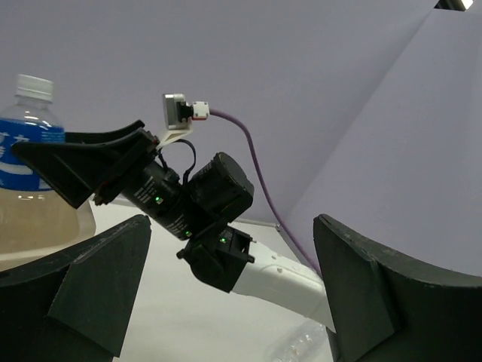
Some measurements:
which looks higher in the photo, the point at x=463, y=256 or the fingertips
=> the fingertips
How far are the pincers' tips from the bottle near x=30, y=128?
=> 265 mm
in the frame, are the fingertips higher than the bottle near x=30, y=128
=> no
